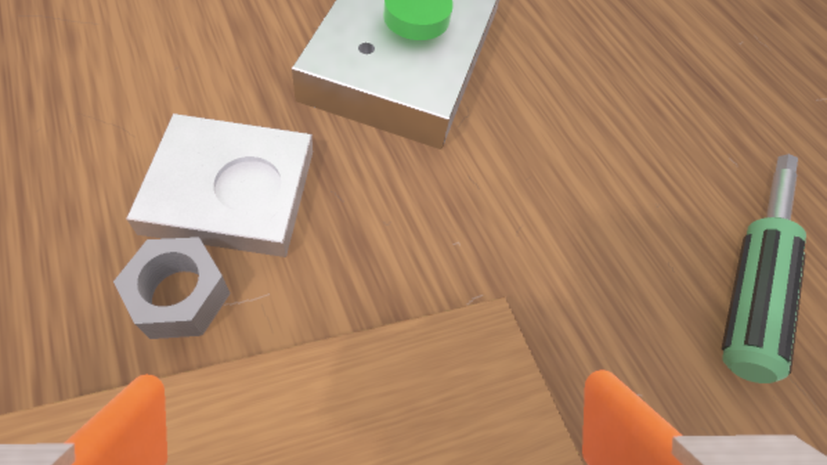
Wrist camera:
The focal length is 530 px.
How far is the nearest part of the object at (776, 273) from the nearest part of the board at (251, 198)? 16.8 cm
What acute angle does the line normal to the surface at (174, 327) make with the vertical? 88°
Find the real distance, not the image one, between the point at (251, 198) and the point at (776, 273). 20.5 cm
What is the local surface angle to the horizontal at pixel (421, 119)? 90°
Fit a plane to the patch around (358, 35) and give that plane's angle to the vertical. 89°
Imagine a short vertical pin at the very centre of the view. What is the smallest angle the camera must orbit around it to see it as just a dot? 30°
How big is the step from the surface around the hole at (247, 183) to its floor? 0.3 cm
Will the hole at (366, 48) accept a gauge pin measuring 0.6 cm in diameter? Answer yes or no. yes
